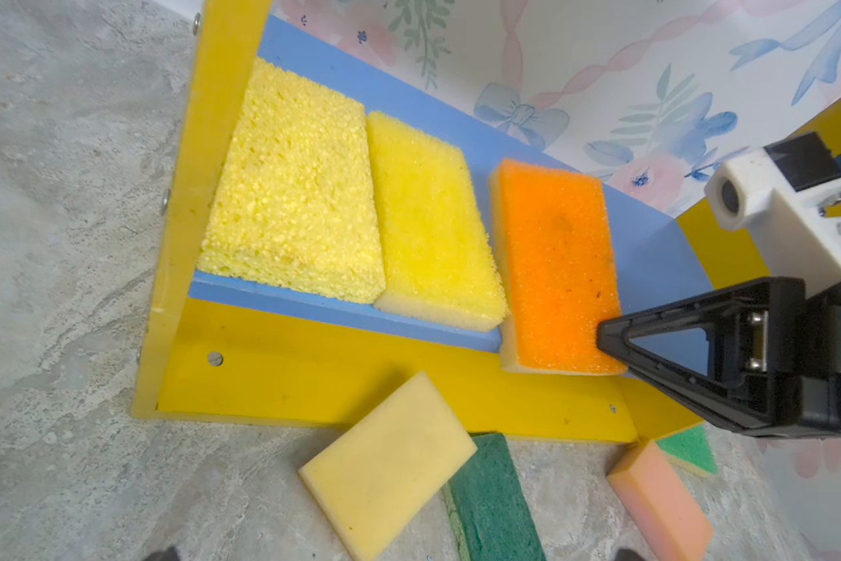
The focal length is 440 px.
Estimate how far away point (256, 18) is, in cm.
9.6
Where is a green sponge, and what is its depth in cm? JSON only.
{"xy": [688, 447], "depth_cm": 53.1}
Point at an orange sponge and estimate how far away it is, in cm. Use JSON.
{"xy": [553, 258], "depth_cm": 25.7}
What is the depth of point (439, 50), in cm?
53.8
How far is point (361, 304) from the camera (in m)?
0.203
